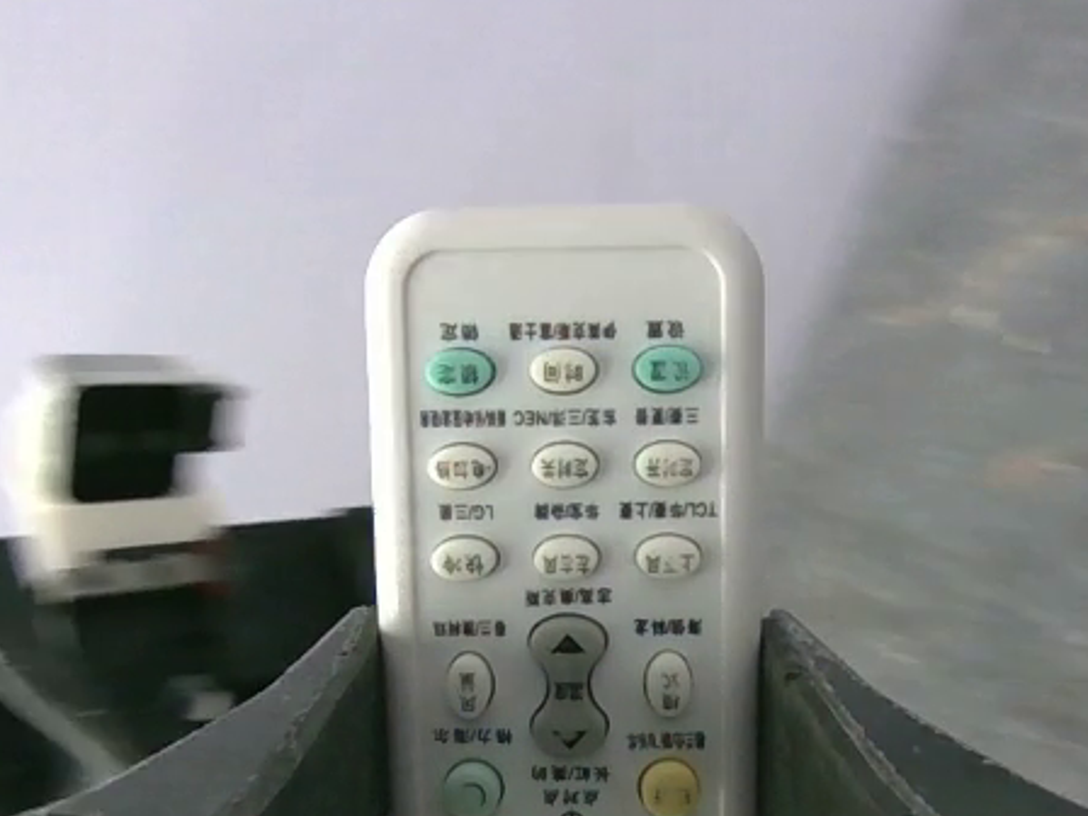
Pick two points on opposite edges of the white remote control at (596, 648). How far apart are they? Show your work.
True size ≈ 4.6 cm
Endpoints: (384, 648), (756, 648)
Size in pixels = 756 - 384 = 372 px
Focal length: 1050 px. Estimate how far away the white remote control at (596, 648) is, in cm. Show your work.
Distance from the camera = focal length · true size / size in pixels = 1050 · 4.6 / 372 = 13.0 cm
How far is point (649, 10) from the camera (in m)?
0.641
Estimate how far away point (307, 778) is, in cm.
9.7
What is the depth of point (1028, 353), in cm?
40.9
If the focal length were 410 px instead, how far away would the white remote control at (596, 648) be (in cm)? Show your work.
Distance from the camera = focal length · true size / size in pixels = 410 · 4.6 / 372 = 5.1 cm
